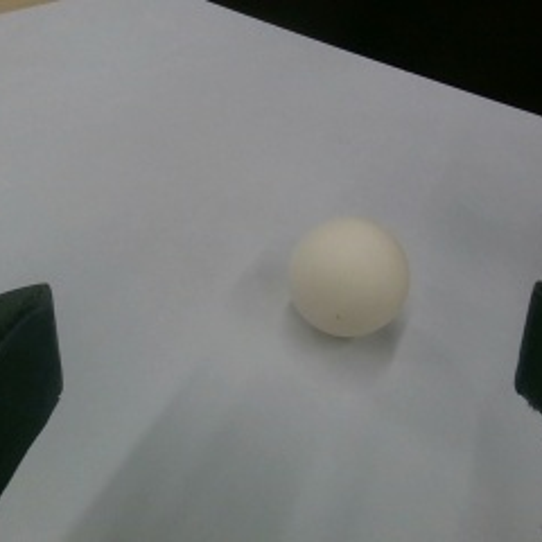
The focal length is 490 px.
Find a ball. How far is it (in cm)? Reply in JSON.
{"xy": [348, 276], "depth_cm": 15.3}
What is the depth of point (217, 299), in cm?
18.2
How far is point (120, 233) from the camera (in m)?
0.199
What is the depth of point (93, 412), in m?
0.144
